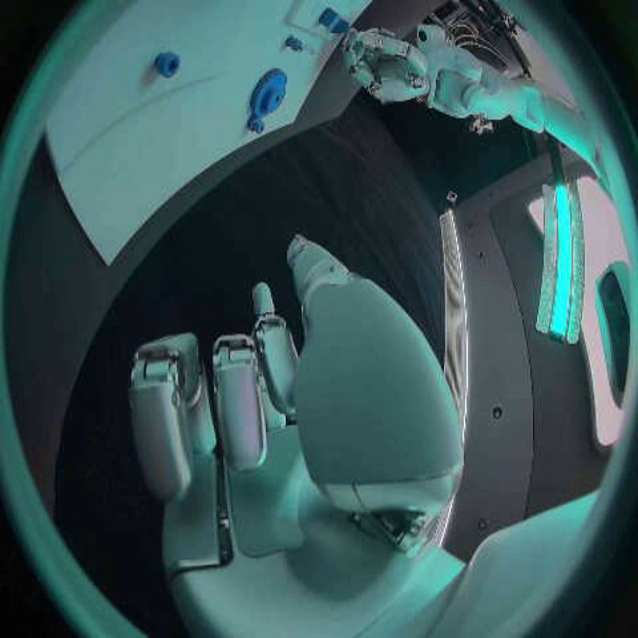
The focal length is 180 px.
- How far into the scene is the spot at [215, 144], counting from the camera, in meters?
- About 0.163 m
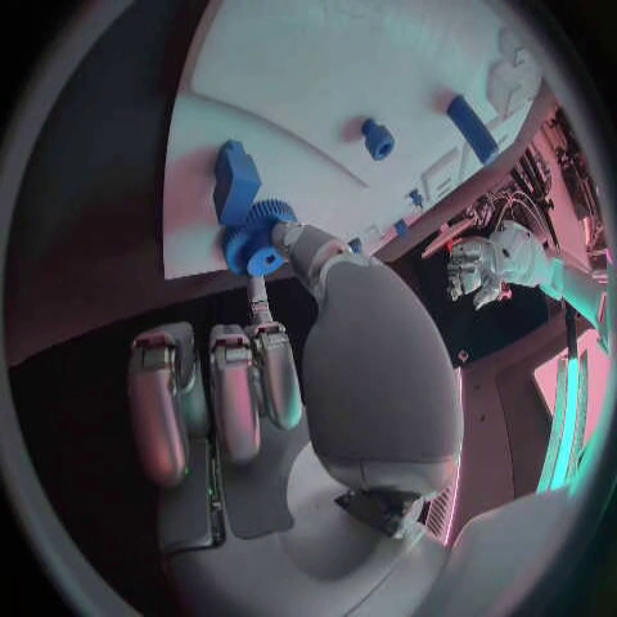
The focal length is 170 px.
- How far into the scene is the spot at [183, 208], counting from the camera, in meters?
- About 0.074 m
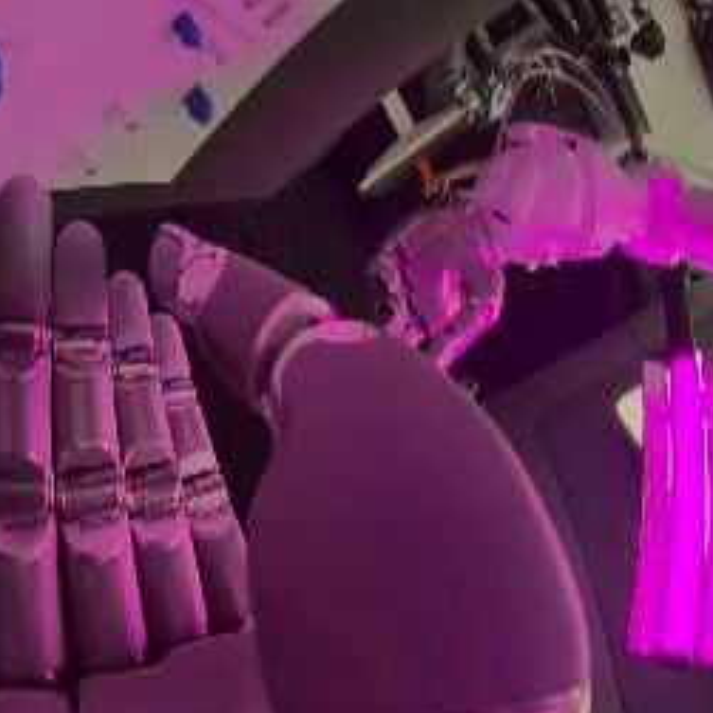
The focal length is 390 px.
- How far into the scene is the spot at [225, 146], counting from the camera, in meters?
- About 0.408 m
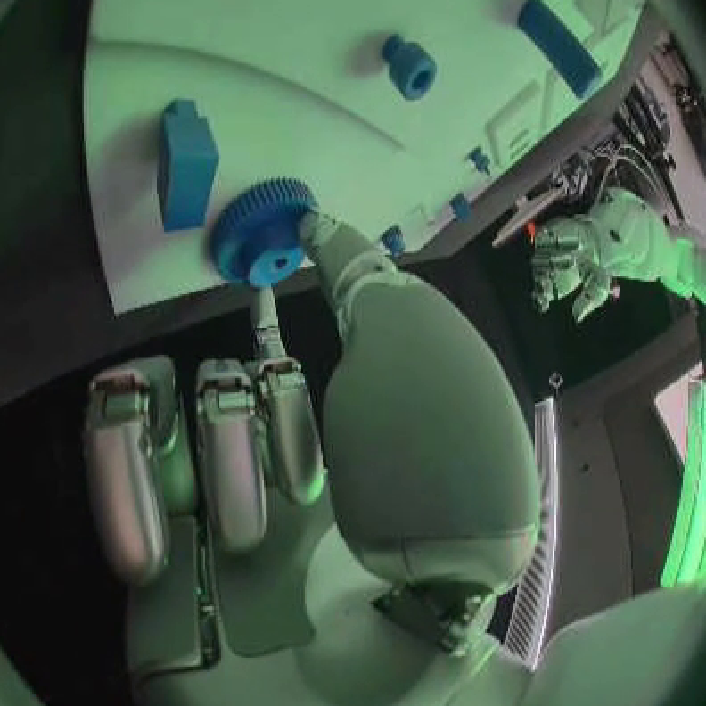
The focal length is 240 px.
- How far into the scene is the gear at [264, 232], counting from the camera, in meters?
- About 0.097 m
